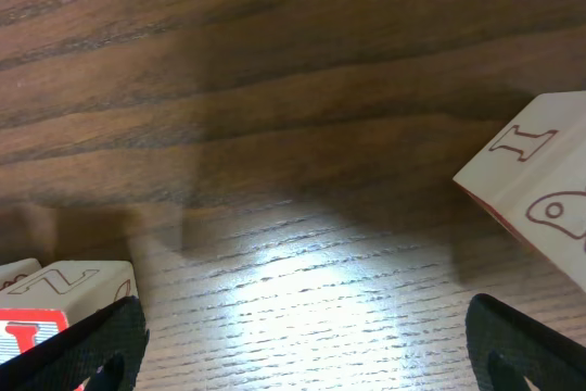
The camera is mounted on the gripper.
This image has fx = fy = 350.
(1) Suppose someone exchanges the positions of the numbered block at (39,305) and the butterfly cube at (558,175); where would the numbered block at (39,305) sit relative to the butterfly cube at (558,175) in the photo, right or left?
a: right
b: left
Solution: a
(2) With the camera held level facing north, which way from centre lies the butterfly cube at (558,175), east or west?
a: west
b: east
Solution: b
